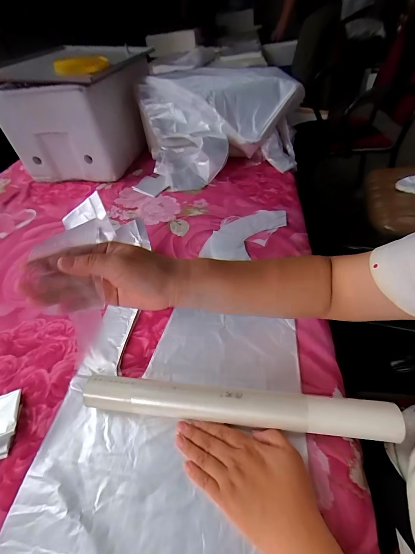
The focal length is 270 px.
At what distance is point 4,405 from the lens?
34.7 centimetres

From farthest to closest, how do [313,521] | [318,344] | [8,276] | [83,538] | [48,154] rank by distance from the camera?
1. [48,154]
2. [8,276]
3. [318,344]
4. [83,538]
5. [313,521]

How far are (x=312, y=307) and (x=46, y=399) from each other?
0.366m

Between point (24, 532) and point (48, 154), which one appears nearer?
point (24, 532)

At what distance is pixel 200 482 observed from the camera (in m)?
0.280

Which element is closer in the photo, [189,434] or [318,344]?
[189,434]

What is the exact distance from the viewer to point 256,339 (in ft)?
1.305

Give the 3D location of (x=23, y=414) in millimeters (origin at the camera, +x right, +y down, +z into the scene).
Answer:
(-238, 178, 350)

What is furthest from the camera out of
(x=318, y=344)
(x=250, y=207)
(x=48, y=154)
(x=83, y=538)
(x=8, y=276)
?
(x=48, y=154)

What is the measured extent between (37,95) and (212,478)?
2.645 feet

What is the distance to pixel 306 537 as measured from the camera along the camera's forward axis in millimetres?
223

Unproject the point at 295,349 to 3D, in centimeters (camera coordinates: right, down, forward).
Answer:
(12.5, 10.3, 38.2)

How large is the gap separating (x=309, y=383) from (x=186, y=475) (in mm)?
185

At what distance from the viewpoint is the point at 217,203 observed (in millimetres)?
646

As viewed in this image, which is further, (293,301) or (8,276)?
(8,276)

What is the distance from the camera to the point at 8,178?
32.02 inches

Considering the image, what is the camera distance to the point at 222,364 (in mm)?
375

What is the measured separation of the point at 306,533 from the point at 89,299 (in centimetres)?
27.9

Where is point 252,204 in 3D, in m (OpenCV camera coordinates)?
(0.105, -0.171, 0.636)

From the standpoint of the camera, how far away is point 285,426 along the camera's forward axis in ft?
0.981

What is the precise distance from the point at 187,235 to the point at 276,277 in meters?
0.311

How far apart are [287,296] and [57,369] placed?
0.337 m

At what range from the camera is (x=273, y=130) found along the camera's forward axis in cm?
75.7
